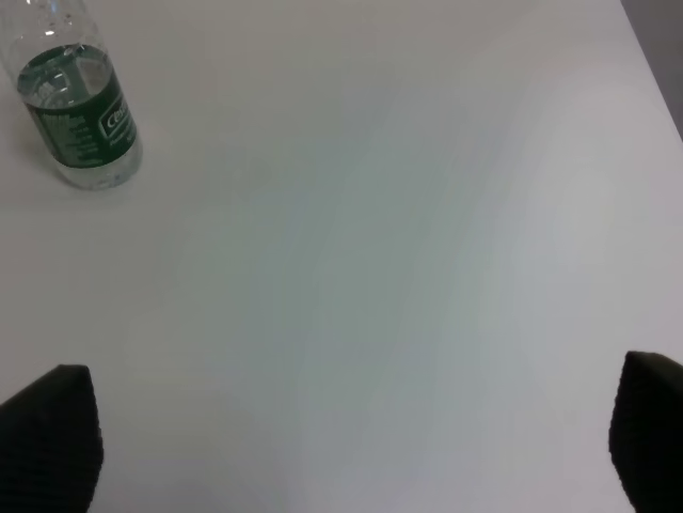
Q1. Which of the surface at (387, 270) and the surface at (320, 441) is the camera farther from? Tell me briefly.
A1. It's the surface at (387, 270).

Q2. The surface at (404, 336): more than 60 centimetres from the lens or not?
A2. No

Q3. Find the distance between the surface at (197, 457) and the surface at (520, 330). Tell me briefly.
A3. Around 19.6 centimetres, point to point.

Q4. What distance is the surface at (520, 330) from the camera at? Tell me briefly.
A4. Close to 38.3 centimetres.

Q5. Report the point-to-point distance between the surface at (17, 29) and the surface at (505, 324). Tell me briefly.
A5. approx 32.7 centimetres

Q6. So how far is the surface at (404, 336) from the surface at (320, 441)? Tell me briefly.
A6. That's roughly 8.0 centimetres.

